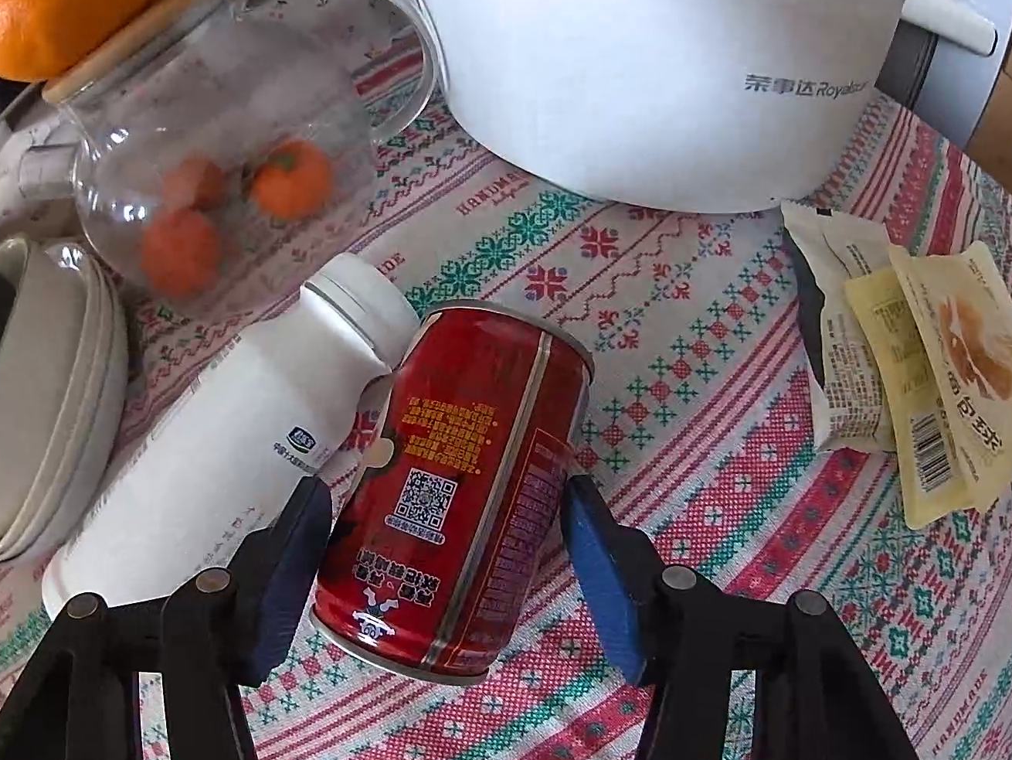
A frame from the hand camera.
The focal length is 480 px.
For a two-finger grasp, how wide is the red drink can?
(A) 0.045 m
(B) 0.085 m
(A) 0.045 m
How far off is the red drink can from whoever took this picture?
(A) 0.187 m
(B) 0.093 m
(B) 0.093 m
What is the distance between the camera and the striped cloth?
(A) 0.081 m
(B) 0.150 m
(B) 0.150 m
